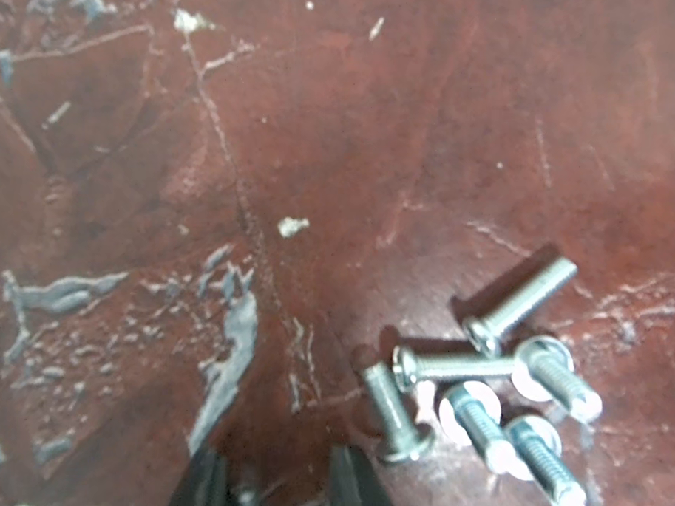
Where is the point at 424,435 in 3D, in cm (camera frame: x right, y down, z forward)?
(1.6, 3.2, 10.5)

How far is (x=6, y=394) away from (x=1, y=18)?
6.7 centimetres

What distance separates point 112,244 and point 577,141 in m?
0.090

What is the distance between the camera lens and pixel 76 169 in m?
0.086

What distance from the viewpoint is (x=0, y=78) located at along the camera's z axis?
0.267 feet

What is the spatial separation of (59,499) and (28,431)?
0.047ft

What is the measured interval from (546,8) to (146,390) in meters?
0.101

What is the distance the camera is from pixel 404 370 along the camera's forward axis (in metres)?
0.098

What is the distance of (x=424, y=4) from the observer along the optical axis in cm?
8.9

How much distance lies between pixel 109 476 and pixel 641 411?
0.345 feet

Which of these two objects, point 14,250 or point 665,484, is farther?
point 665,484

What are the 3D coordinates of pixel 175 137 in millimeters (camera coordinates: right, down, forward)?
(-31, -20, 88)

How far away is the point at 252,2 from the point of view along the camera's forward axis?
0.278 ft

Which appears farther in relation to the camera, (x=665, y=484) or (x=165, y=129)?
(x=665, y=484)

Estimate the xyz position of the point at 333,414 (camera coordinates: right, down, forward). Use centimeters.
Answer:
(-0.2, 2.9, 10.2)

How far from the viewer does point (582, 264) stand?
10.3 centimetres

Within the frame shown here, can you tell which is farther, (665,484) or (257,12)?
(665,484)

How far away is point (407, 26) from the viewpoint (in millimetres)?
89

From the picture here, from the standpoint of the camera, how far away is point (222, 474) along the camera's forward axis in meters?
0.095

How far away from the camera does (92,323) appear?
9.2 cm

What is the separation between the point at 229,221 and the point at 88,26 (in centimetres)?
4.3
